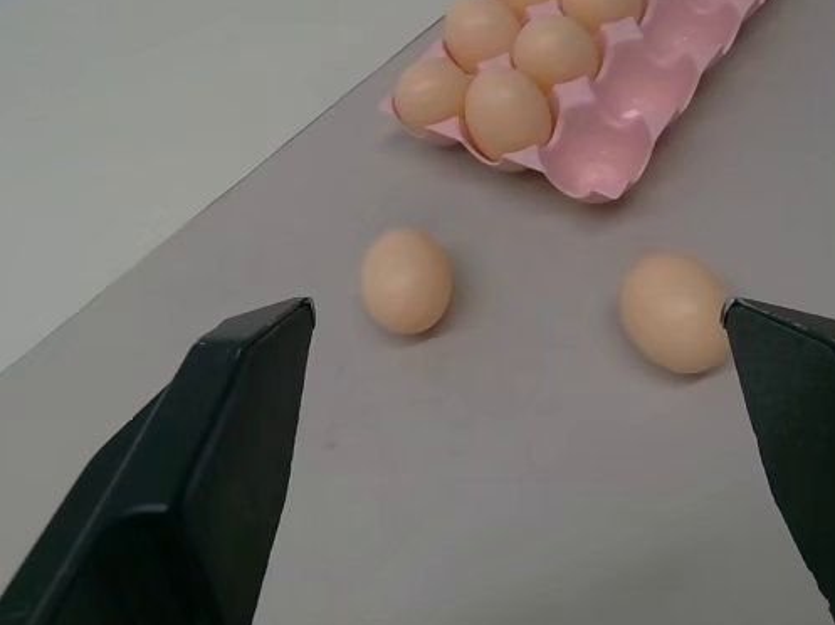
(1) need width of the egg at (509, 118)
Solution: The egg at (509, 118): about 39 millimetres.
(2) depth of the egg at (509, 118)
Solution: 303 millimetres from the camera.
